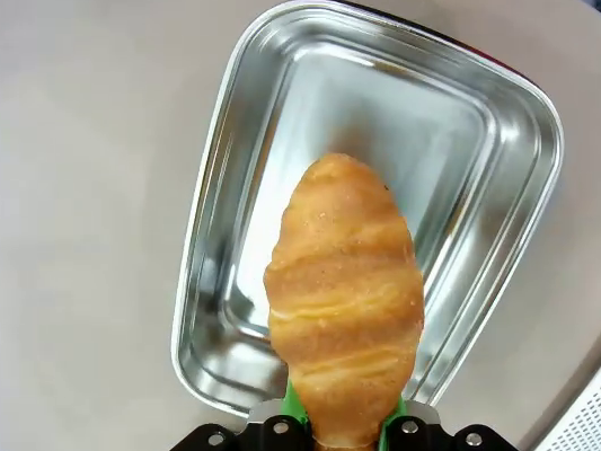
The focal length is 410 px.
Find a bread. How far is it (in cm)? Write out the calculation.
Pixel: (342, 277)
Edges: (270, 326), (422, 326)
Apparent span = 422 - 270 = 152 px
Actual span ≈ 4.4 cm
Depth = focal length · actual span / apparent span = 410 · 4.4 / 152 = 11.9 cm
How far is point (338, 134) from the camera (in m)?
0.186
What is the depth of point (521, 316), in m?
0.231
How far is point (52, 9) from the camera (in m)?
0.153
